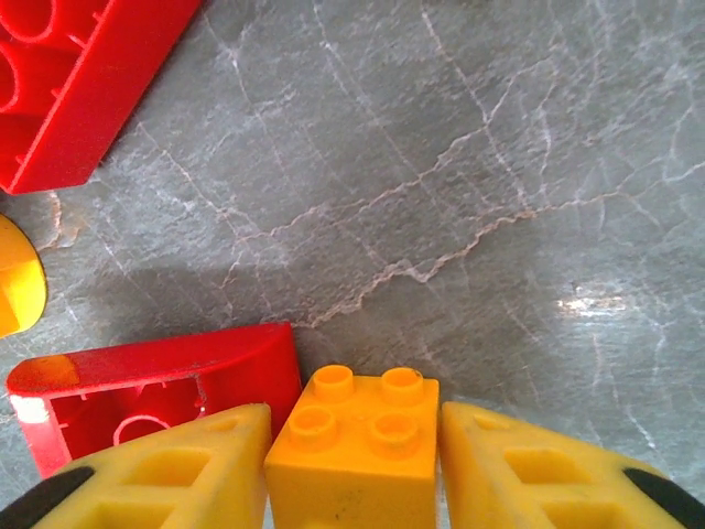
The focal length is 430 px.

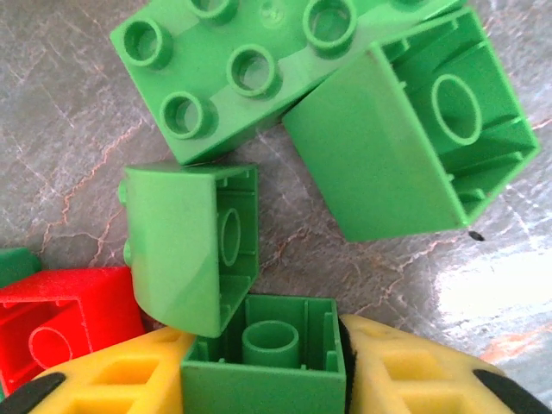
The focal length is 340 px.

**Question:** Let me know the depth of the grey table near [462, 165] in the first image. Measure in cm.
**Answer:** 8.7 cm

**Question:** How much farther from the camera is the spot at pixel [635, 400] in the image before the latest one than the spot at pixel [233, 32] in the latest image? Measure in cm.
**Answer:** 2.8 cm

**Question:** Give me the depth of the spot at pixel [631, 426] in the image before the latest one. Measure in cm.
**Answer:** 9.6 cm

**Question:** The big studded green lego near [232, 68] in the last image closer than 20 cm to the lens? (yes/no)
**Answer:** yes

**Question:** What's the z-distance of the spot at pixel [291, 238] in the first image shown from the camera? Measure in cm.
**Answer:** 10.0 cm

